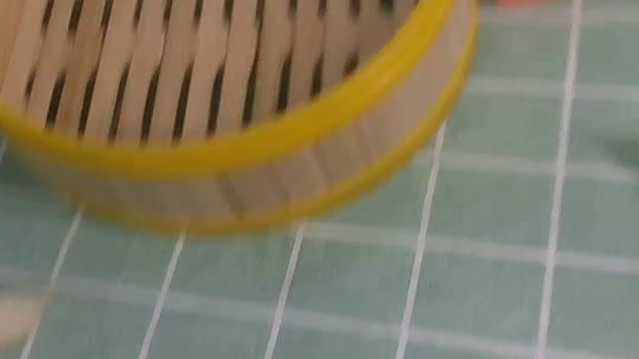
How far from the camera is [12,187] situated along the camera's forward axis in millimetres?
460

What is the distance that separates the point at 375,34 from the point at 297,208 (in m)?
0.078

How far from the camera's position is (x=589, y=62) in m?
0.441

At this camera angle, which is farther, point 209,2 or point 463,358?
point 209,2

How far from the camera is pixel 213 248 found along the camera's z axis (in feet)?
1.399

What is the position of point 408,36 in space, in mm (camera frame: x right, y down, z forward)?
(32, -51, 381)

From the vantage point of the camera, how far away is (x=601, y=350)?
37.6cm

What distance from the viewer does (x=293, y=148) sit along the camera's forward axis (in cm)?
38.1

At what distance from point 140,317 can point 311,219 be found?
0.078 m

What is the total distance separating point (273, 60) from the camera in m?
0.435

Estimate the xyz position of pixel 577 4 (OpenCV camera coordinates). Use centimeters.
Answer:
(11.0, -7.5, 45.7)

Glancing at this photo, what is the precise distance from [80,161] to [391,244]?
0.123m

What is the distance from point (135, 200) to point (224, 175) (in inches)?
1.66

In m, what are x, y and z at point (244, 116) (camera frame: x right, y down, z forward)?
(-0.030, -0.025, 0.428)

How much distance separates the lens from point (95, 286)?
0.427m

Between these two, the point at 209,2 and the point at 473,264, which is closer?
the point at 473,264

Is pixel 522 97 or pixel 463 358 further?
pixel 522 97

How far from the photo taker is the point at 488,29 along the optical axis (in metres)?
0.460

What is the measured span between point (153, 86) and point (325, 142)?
0.098 metres

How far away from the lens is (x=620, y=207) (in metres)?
0.403

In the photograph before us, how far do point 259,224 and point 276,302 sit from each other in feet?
0.105
